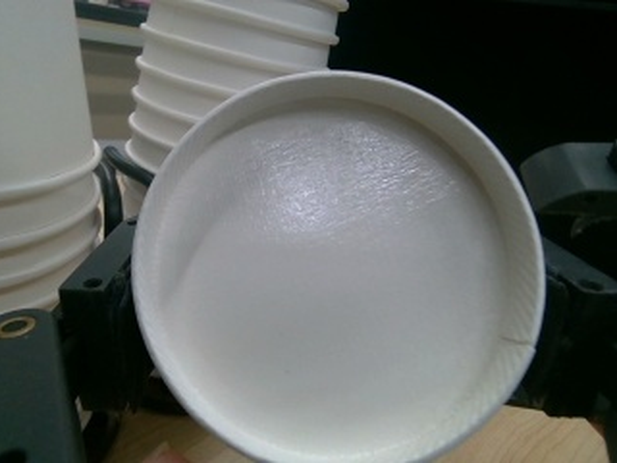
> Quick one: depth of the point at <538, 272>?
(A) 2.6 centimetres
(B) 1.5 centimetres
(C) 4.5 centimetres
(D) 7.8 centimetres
(D)
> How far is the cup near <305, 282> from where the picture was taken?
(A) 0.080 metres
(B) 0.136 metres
(A)
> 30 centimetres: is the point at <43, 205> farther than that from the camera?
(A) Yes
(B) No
(B)
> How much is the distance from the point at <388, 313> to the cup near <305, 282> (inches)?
0.7 inches.
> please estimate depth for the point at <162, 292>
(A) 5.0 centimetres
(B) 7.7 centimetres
(B)
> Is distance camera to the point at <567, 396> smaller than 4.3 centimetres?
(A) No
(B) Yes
(A)
